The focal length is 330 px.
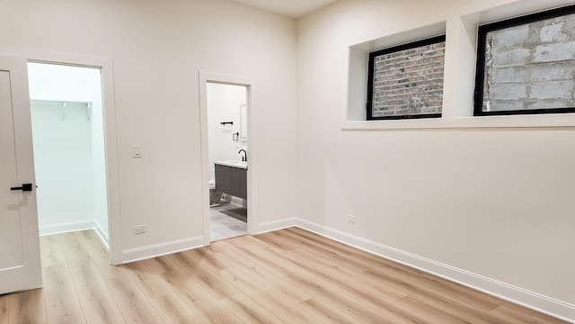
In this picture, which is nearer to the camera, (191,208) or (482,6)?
(482,6)

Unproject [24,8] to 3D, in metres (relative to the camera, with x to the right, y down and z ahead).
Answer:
(-2.21, -1.29, 2.74)

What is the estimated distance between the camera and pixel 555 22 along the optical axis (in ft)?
8.36

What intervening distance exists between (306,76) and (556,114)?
109 inches

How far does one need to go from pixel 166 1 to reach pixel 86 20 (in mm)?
808

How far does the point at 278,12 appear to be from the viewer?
13.9ft

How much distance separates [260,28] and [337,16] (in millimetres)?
970

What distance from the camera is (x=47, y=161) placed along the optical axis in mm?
4238

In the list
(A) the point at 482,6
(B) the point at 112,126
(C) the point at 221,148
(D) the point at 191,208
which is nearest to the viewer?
(A) the point at 482,6

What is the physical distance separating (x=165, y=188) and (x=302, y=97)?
213 cm

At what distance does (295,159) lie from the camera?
4.62m

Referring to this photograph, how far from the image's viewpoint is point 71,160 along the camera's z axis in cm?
439

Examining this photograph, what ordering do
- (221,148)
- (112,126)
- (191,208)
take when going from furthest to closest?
(221,148) > (191,208) > (112,126)

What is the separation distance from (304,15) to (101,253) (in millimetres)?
3821

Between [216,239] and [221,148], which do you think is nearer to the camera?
[216,239]

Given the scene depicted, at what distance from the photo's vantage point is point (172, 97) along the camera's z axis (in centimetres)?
354

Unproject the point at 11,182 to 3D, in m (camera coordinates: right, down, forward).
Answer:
(-2.27, 0.17, 2.69)

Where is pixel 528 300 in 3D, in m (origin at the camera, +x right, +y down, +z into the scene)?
(1.88, 1.07, 2.54)

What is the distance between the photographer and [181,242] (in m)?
3.73

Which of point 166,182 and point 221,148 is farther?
point 221,148

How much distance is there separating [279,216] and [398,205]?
1.74m

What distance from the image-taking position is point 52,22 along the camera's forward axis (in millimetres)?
2863

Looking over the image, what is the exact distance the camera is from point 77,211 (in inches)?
177
